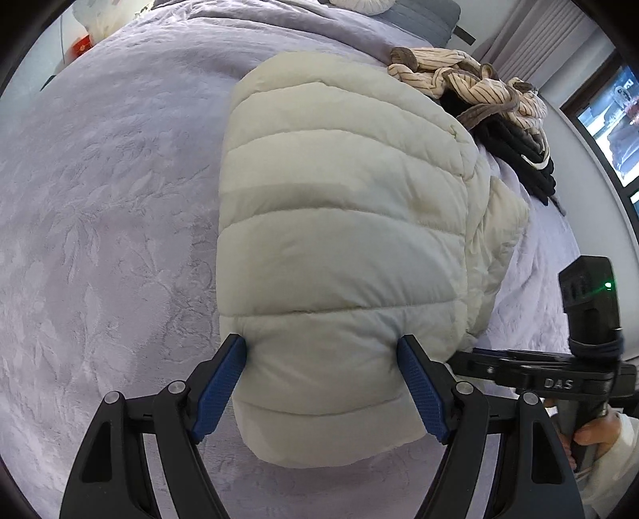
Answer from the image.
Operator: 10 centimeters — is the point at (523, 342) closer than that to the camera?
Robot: No.
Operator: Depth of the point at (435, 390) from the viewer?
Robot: Somewhere near 7.3 centimeters.
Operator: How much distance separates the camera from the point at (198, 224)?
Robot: I'd say 20.9 centimeters.
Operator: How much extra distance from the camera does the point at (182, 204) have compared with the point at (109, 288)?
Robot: Close to 5.1 centimeters.
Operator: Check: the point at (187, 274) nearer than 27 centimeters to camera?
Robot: Yes.
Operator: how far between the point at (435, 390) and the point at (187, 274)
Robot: Somewhere around 19.6 centimeters.
